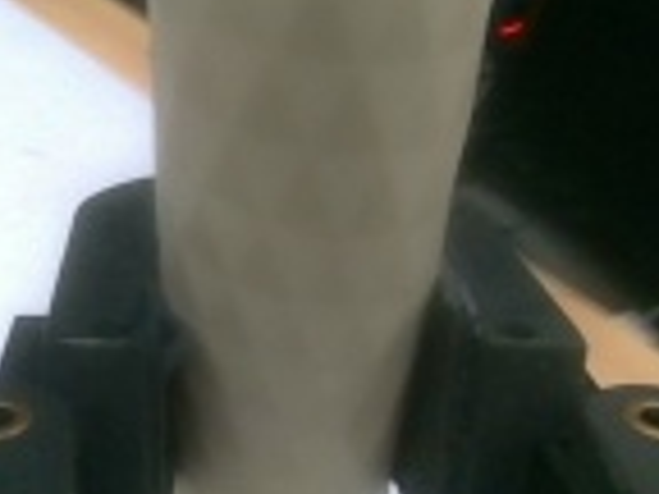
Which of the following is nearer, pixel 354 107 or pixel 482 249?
pixel 354 107

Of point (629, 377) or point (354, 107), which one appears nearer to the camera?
point (354, 107)

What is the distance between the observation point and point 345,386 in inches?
3.30

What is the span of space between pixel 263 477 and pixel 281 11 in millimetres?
44

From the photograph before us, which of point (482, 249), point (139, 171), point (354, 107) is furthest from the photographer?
point (139, 171)

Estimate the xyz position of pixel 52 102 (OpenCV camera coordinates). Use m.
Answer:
(-0.119, -0.062, 0.414)

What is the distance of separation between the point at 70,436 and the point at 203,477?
0.085 ft

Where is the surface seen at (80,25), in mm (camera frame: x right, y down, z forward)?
(-135, -120, 522)

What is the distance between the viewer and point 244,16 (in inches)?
2.55

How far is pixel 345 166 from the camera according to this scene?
71 mm

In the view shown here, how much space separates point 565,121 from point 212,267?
1.895 meters

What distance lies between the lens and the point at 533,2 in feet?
6.303

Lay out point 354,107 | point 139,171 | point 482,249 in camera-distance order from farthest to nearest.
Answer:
point 139,171 → point 482,249 → point 354,107

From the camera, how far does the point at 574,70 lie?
1.878 metres

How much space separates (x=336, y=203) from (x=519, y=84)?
1962 millimetres

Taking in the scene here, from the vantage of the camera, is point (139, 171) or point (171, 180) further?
point (139, 171)

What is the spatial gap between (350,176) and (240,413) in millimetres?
25

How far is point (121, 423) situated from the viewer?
7.6cm

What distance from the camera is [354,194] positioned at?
0.072m

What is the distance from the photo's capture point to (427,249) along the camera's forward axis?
82mm

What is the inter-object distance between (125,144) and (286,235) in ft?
1.133

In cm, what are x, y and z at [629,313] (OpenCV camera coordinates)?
(49.0, 11.0, 174.5)

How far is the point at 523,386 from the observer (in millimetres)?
79
